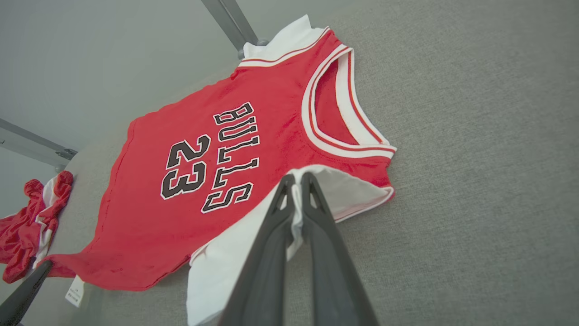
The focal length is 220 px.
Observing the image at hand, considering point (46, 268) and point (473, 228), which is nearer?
point (473, 228)

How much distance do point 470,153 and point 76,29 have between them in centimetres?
90.5

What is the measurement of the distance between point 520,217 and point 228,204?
0.258m

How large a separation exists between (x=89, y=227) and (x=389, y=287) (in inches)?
17.77

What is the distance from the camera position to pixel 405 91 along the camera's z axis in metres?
0.233

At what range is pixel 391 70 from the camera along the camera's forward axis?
251 mm

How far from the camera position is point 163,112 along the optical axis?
418 mm

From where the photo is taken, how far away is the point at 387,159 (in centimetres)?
19.9

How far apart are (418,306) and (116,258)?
0.336 meters

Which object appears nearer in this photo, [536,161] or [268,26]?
[536,161]

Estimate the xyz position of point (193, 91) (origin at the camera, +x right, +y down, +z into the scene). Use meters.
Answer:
(-0.184, -0.135, 0.424)

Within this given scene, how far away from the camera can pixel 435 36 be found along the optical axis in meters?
0.250

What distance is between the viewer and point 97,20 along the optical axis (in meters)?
0.562

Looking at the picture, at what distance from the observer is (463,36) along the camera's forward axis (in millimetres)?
237

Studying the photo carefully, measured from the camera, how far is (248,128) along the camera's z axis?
0.961 ft

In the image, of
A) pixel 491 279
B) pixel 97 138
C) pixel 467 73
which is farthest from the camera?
pixel 97 138

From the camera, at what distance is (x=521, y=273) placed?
14.4cm

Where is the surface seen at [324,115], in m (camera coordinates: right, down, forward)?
(0.039, -0.052, 0.249)

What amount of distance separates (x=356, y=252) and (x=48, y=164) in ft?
4.126

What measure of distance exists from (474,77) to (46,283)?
2.232 ft

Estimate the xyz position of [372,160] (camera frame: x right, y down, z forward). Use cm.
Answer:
(7.5, -0.2, 20.3)

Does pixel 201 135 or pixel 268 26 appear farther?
pixel 268 26

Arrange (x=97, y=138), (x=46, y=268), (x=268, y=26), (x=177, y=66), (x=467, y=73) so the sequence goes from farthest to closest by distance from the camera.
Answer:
(x=177, y=66), (x=268, y=26), (x=97, y=138), (x=46, y=268), (x=467, y=73)
